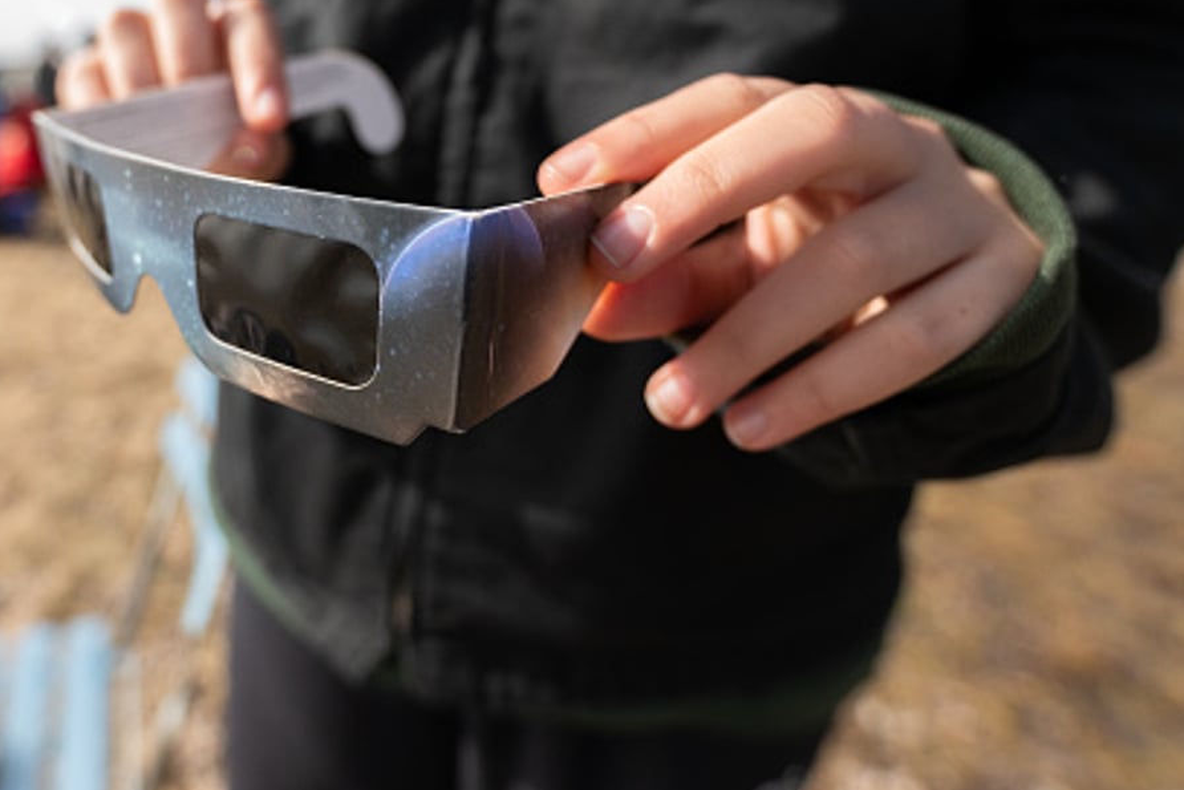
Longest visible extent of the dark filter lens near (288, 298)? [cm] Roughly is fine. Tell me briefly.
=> I'd guess 5 centimetres.
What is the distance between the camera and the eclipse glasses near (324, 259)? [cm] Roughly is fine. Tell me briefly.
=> The camera is 22 centimetres from the eclipse glasses near (324, 259).
